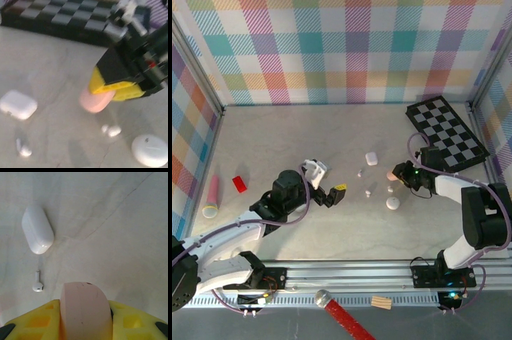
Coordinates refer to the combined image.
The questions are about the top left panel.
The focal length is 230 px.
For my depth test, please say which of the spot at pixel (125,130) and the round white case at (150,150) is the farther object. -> the spot at pixel (125,130)
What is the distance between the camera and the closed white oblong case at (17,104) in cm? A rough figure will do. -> approximately 35 cm
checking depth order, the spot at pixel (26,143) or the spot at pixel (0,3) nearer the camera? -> the spot at pixel (26,143)
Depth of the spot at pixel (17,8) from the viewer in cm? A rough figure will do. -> approximately 57 cm
